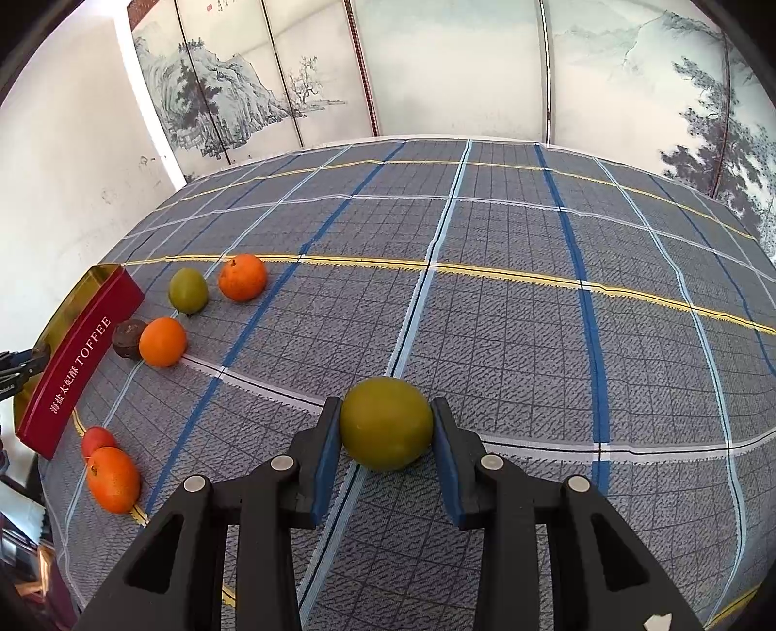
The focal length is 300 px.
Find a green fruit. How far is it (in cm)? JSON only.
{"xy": [386, 423], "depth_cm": 10.0}
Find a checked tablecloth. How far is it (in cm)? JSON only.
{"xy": [509, 301], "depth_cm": 16.5}
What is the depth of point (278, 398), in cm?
14.8
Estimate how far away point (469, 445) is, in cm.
8.6
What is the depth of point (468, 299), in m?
0.170
